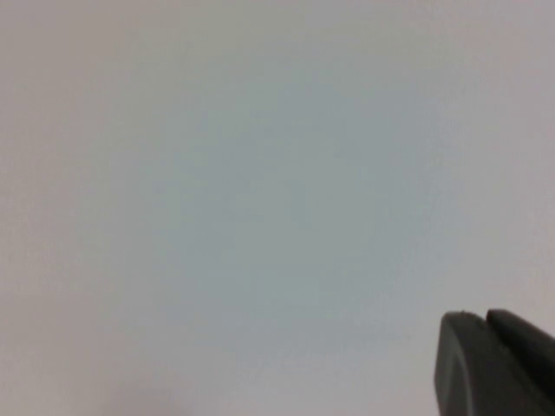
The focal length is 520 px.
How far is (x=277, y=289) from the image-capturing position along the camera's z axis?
347mm

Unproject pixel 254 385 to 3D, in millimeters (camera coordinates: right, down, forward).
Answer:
(-13, 116, 357)

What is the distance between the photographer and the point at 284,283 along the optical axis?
1.137ft

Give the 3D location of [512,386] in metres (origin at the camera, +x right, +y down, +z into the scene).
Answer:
(0.035, 0.026, 0.078)

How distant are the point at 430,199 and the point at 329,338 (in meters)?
0.11

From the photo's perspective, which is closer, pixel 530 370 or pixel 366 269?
pixel 530 370

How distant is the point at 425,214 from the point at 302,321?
0.11m

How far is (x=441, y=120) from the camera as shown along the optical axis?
329 mm

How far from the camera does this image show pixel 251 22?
327 millimetres

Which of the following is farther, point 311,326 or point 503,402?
point 311,326

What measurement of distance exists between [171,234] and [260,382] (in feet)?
0.39

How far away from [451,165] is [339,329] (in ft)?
0.42

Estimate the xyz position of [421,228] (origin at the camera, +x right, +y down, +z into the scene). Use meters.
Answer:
(0.094, 0.008, 0.336)

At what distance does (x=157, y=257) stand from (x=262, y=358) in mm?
98

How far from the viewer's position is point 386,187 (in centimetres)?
33.5

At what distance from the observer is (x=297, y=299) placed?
0.35m

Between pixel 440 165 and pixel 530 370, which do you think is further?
pixel 440 165

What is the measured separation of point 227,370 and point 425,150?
196mm

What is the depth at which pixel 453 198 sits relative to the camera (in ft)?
1.09

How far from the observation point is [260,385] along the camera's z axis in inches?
14.03

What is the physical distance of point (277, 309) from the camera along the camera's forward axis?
349 mm
